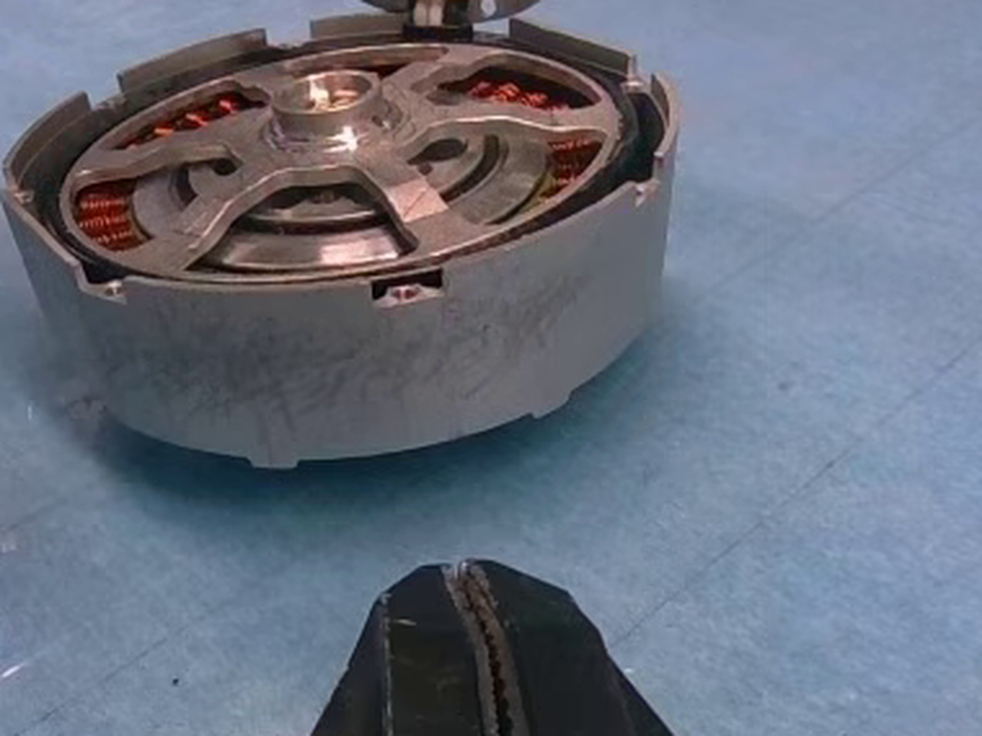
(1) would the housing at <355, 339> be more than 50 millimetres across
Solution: yes
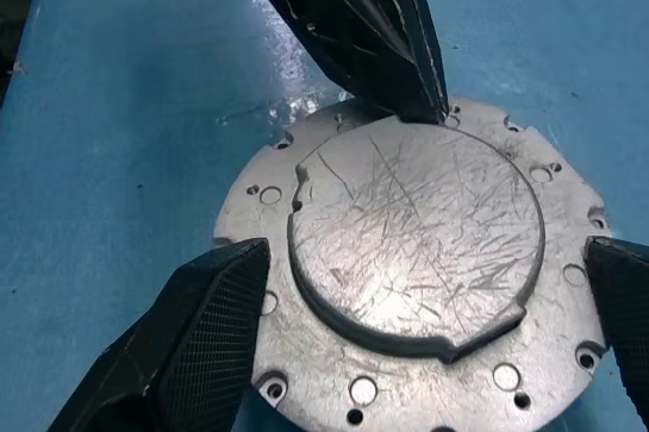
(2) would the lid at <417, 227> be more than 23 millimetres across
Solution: yes
